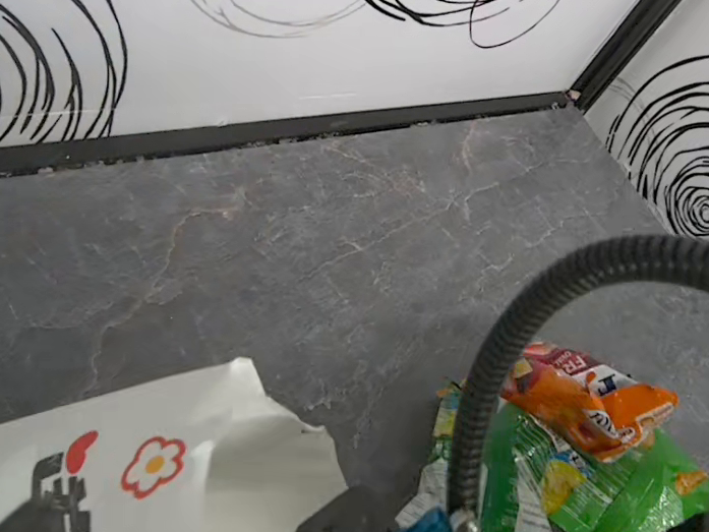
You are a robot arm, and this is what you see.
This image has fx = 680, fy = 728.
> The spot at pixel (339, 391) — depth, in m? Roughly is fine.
around 0.54 m
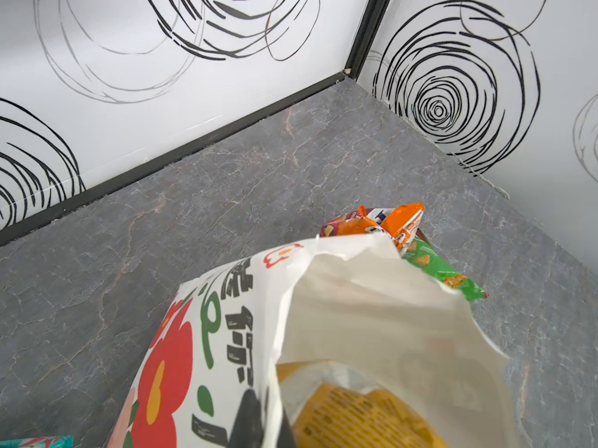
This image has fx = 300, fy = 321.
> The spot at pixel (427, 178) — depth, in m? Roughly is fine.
around 0.59 m
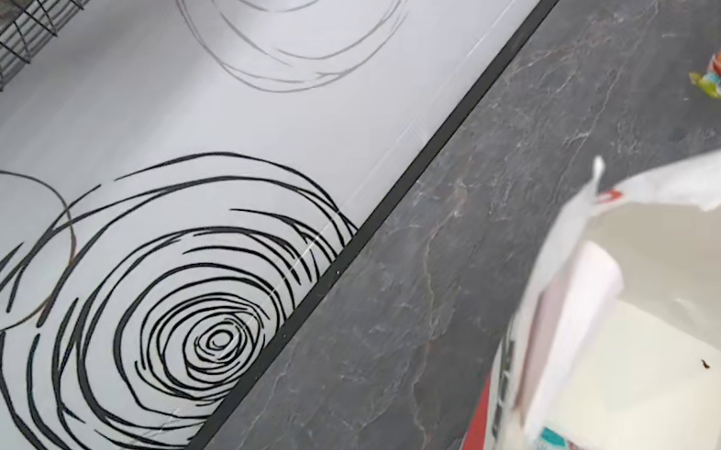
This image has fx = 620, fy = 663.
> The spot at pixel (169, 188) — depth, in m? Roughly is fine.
around 0.51 m
